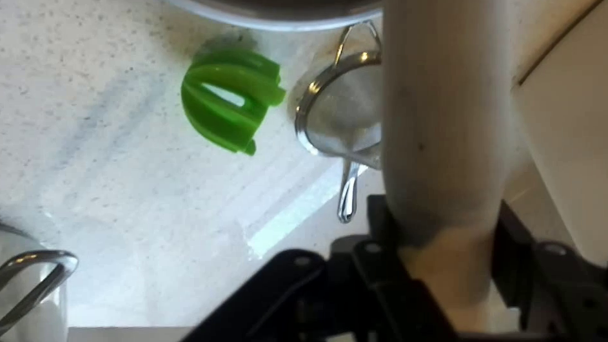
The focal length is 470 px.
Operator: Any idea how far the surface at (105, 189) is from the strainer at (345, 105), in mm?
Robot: It comes to 186 mm.
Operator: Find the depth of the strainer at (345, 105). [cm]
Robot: Roughly 35 cm.
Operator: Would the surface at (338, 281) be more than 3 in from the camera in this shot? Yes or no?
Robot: Yes.
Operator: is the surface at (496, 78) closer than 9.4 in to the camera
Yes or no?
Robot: Yes.
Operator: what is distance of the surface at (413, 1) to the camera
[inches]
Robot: Estimated at 5 in.
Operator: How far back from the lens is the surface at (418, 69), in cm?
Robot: Its depth is about 13 cm.
